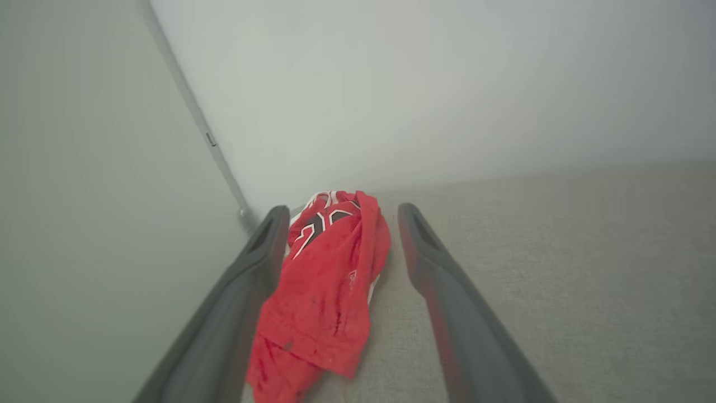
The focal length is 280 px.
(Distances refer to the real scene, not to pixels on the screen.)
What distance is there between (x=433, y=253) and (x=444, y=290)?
12 mm

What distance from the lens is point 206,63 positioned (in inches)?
23.99

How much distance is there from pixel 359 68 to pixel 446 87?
179 millimetres

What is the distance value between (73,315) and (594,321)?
25.70 inches

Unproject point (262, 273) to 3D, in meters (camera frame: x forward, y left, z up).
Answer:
(0.078, 0.027, -0.023)

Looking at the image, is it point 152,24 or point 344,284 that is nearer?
point 344,284

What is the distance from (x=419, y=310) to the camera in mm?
256

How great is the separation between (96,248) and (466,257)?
0.564 m

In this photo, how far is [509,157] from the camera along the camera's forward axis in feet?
1.929

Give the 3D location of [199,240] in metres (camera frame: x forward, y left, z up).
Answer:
(0.633, 0.368, -0.112)

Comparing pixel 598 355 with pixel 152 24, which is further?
pixel 152 24

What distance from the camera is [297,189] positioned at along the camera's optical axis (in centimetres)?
74.5

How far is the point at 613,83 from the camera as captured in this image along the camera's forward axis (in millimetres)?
483

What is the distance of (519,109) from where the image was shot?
0.537 metres

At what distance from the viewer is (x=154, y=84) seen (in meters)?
0.555

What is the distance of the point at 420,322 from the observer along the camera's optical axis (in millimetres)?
246

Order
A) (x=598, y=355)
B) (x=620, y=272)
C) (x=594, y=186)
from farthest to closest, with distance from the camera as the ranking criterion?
1. (x=594, y=186)
2. (x=620, y=272)
3. (x=598, y=355)

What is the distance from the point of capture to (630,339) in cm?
19.1

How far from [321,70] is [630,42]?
1.866 feet

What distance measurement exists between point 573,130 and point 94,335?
93.7 centimetres

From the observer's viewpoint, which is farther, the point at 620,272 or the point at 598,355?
the point at 620,272

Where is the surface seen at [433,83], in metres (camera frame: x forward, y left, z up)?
(0.546, -0.155, 0.220)

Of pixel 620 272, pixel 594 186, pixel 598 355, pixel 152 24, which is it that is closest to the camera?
pixel 598 355
